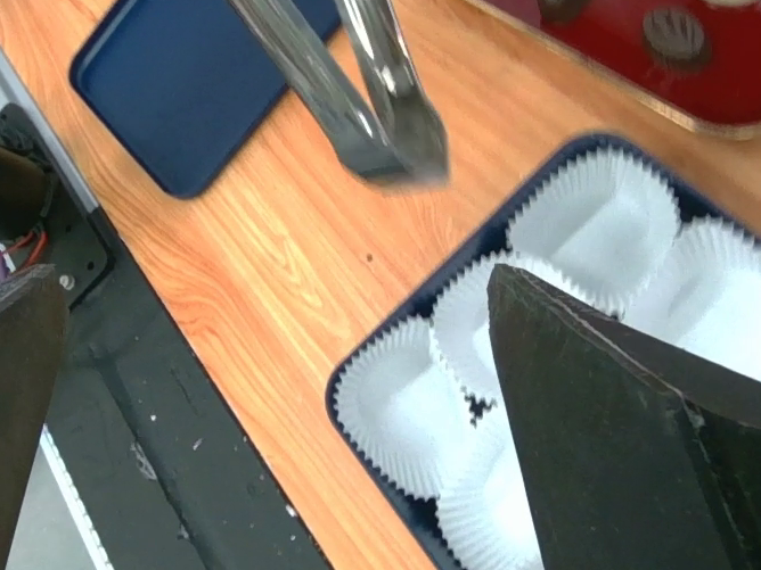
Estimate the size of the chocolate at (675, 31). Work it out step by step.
Actual size ≈ 3.1 cm
Endpoints: (673, 7), (679, 69)
Apparent size = √((679 − 673)² + (69 − 7)²) = 62 px
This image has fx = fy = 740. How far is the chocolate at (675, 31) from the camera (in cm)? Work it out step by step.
Distance = focal length × actual size ÷ apparent size = 740 × 3.1 ÷ 62 = 37.0 cm
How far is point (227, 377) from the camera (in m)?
0.442
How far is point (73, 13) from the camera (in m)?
0.623
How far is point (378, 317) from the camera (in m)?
0.406
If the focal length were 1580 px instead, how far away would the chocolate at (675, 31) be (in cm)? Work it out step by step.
Distance = focal length × actual size ÷ apparent size = 1580 × 3.1 ÷ 62 = 79.0 cm
